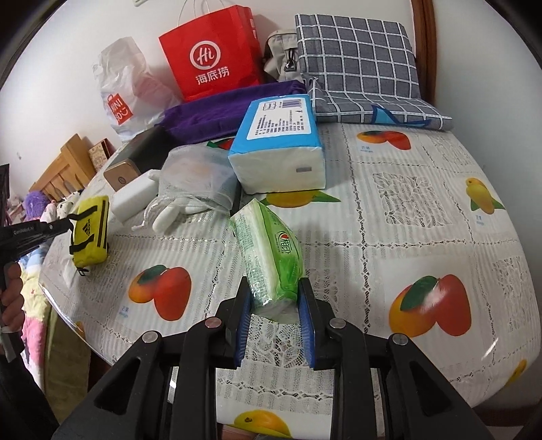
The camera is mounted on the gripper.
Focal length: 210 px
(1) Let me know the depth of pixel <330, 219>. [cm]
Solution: 18.6 centimeters
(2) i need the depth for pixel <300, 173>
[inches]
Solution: 7.8 inches
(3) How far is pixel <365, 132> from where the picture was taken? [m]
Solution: 0.269 meters
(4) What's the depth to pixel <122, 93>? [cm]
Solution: 35.3 centimeters
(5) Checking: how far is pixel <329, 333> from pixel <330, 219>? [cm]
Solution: 12.7 centimeters
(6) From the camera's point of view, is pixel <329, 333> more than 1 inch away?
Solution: Yes
